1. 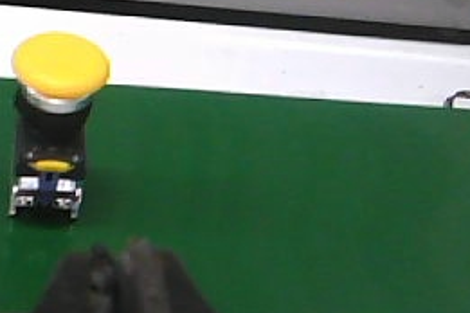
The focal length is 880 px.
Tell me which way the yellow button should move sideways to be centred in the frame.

Right

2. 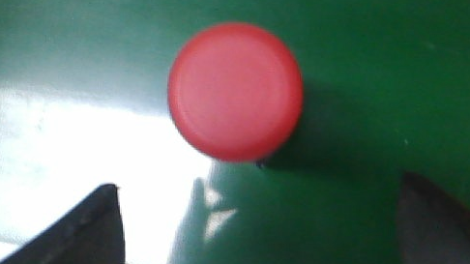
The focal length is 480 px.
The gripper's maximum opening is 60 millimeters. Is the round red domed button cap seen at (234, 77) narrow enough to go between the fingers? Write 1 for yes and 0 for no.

1

